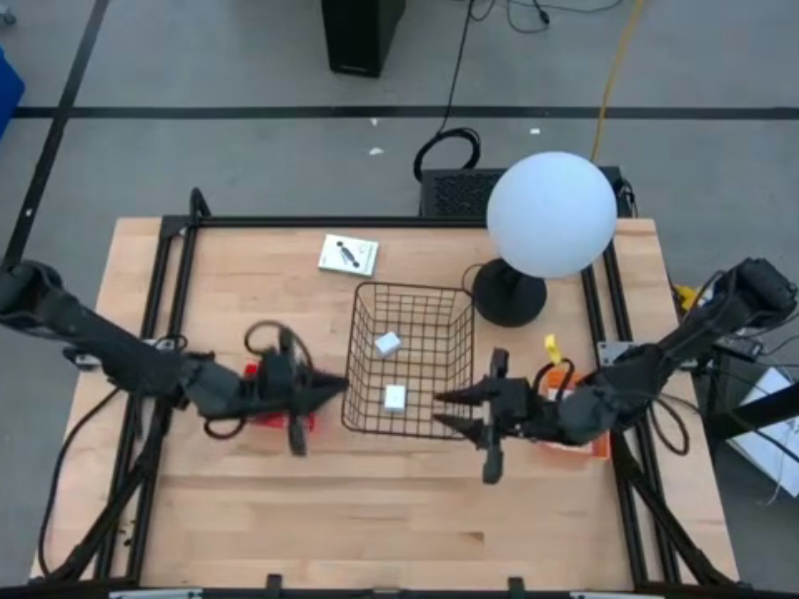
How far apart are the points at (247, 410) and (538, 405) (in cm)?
39.1
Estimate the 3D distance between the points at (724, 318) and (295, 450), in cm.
56.8
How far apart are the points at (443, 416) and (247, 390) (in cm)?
27.0
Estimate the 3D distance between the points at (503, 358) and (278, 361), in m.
0.304
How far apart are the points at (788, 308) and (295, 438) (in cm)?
65.5
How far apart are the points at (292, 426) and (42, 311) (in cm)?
34.7
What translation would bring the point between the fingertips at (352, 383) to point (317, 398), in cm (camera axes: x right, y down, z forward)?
-4.7, 1.6, -3.2
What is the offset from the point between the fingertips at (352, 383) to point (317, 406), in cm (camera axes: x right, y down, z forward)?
-5.0, 3.2, -0.8
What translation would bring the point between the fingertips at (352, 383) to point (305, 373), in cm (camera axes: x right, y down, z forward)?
-6.4, -1.8, -2.5
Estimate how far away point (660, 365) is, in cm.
68.4
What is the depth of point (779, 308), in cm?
67.9
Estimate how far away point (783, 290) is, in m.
0.680
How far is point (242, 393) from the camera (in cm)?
72.6
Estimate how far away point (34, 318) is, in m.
0.666
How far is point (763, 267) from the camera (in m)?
0.693
